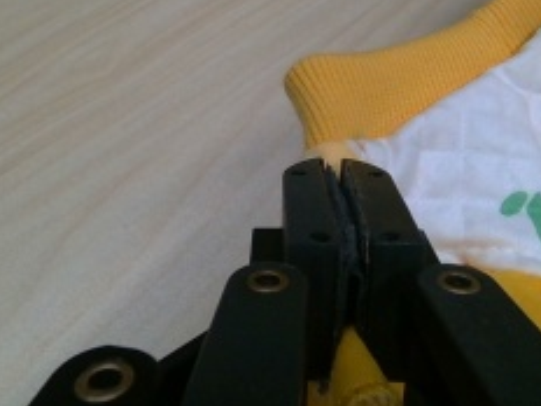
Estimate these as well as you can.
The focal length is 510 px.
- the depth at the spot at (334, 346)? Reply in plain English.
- Somewhere near 83 mm.
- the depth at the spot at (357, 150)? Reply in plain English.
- Somewhere near 107 mm.
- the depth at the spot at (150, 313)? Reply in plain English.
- Somewhere near 152 mm.
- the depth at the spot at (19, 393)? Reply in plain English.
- Somewhere near 143 mm.
